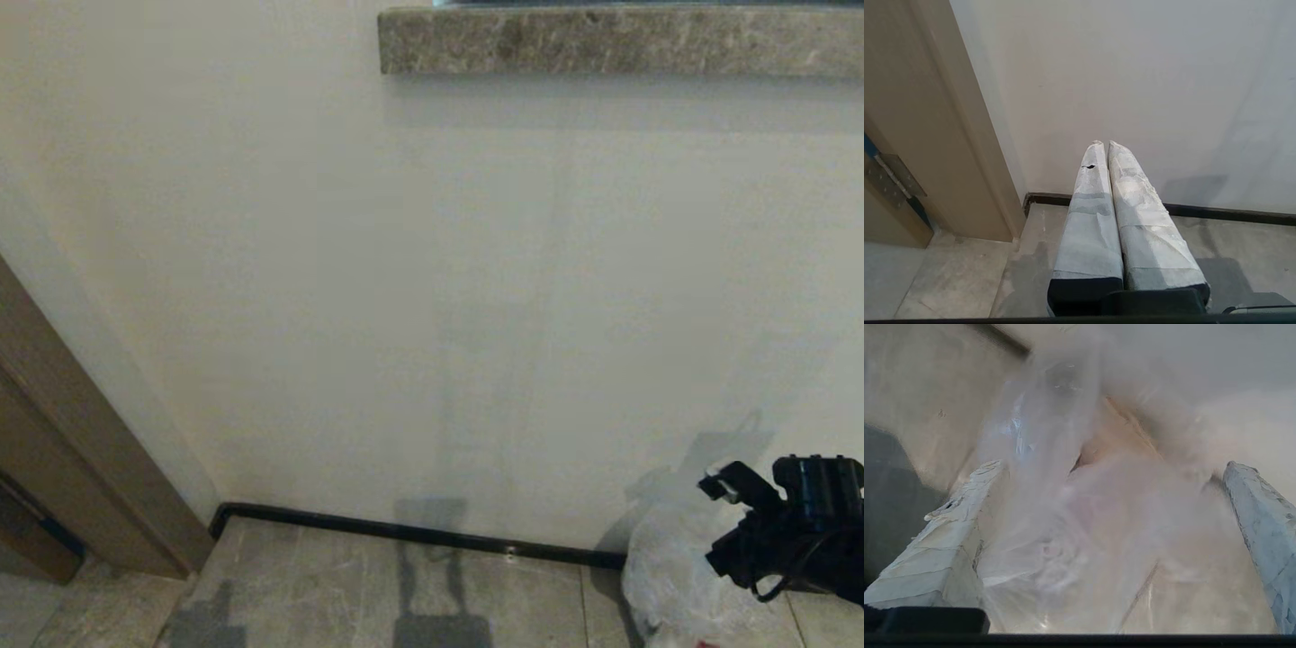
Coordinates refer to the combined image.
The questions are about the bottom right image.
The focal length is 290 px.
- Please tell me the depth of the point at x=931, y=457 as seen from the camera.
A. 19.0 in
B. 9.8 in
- A
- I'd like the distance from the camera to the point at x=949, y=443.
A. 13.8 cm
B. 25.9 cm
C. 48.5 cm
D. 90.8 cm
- C
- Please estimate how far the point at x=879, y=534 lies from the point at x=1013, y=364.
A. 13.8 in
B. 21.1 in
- A
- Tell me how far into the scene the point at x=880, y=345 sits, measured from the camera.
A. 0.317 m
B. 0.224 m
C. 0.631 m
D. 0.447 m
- D
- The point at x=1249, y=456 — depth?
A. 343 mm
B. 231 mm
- A
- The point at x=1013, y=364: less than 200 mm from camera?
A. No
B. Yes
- A
